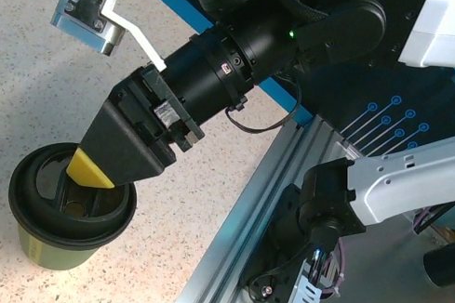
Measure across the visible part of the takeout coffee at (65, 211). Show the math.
Physical size: about 8.3 cm
Opposite edges: (12, 174), (110, 242)
Size in the image = sqrt((110 - 12)^2 + (242 - 174)^2) = 119 px
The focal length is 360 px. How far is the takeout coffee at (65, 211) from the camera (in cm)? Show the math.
Depth = focal length * physical size / size in the image = 360 * 8.3 / 119 = 25.1 cm
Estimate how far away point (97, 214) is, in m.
0.272
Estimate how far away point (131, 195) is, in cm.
29.1
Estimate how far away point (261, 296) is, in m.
0.442
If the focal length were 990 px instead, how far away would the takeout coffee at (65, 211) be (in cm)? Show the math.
Depth = focal length * physical size / size in the image = 990 * 8.3 / 119 = 69.1 cm
